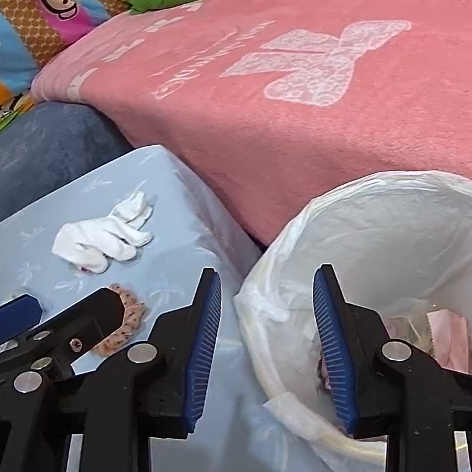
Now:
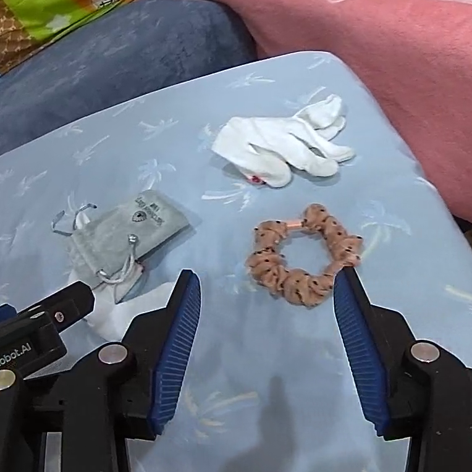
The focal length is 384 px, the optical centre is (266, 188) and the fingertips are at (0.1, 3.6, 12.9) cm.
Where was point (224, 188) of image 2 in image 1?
[68, 278]
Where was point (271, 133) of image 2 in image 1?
[91, 232]
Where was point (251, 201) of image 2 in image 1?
[84, 286]
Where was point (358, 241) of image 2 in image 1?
[141, 307]
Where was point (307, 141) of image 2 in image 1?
[117, 233]
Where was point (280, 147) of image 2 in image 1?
[98, 243]
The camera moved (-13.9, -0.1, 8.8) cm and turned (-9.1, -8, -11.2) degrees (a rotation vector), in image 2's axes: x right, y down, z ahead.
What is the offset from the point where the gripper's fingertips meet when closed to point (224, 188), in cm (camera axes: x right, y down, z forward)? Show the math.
Match in image 1: (68, 278)
Lens distortion: too large to triangulate
Estimated depth ≈ 32.4 cm
Right of the camera = (x − centre x) × depth / focal length = (224 − 266) × 32.4 / 384 = -3.5 cm
Down from the camera = (y − centre y) × depth / focal length = (188 − 188) × 32.4 / 384 = 0.0 cm
Offset = (right, down, depth) − fingertips = (-3.5, 0.0, 32.4) − (0.1, 3.6, 12.9) = (-3.6, -3.6, 19.5) cm
Between the fingers? no
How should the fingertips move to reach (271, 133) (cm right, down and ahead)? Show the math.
Match in image 1: (91, 232)
Lens distortion: too large to triangulate
Estimated depth ≈ 32.1 cm
Right of the camera = (x − centre x) × depth / focal length = (271 − 266) × 32.1 / 384 = 0.4 cm
Down from the camera = (y − centre y) × depth / focal length = (133 − 188) × 32.1 / 384 = -4.6 cm
Offset = (right, down, depth) − fingertips = (0.4, -4.6, 32.1) − (0.1, 3.6, 12.9) = (0.3, -8.2, 19.2) cm
Between the fingers? no
